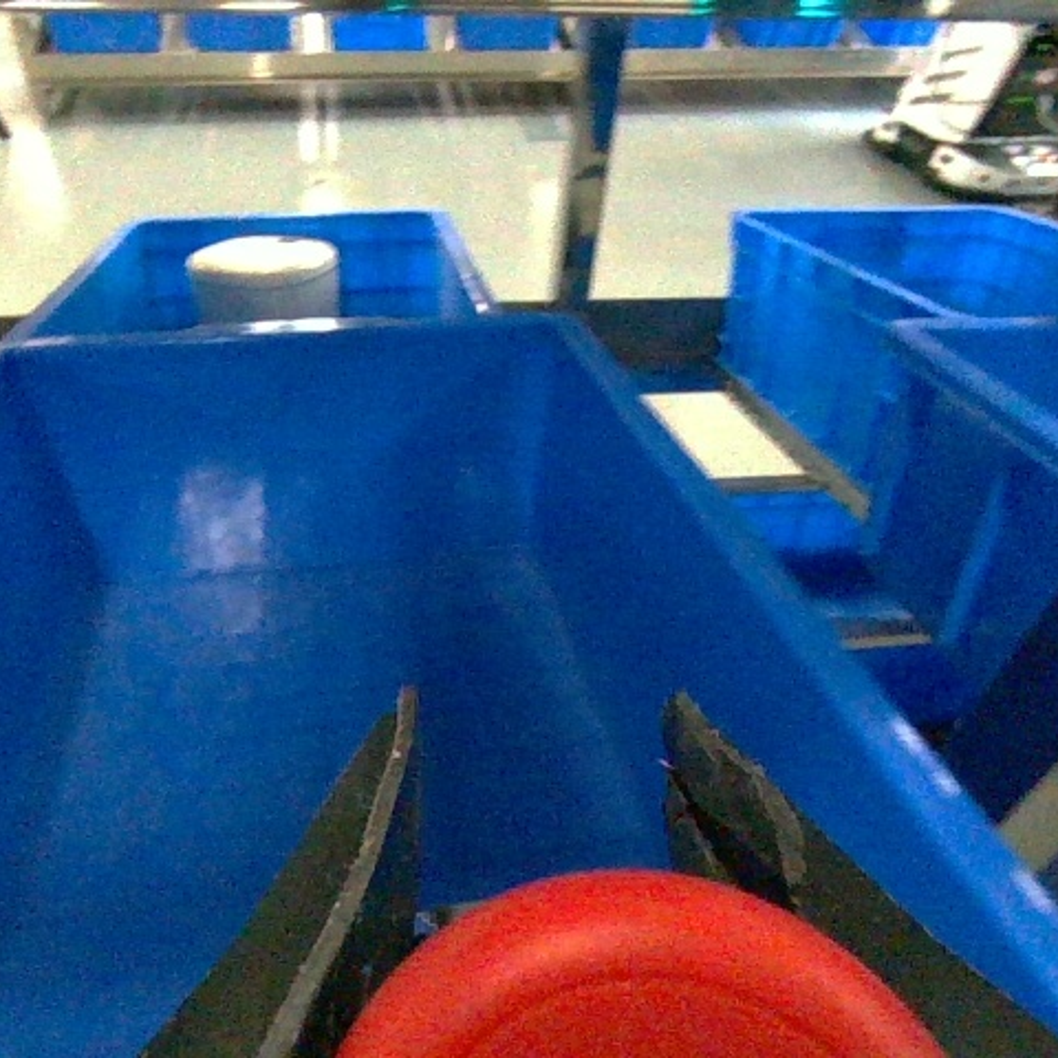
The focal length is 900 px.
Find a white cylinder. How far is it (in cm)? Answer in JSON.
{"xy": [261, 276], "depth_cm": 82.7}
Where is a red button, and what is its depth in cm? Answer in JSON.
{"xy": [638, 968], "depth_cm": 6.2}
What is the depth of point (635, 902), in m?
0.064
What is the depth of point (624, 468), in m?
0.446
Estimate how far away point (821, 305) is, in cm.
80.4
